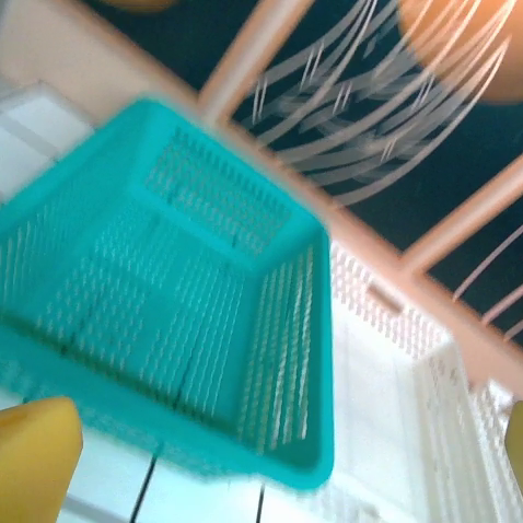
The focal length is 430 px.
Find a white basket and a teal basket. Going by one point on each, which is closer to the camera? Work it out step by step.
White basket: at (421, 457), depth ≈ 53.6 cm
Teal basket: at (149, 287), depth ≈ 42.9 cm
Compare the depths: 42.9 < 53.6
Closer: teal basket
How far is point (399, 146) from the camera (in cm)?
53.4
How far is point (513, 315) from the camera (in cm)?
67.1
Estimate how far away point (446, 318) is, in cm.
68.6
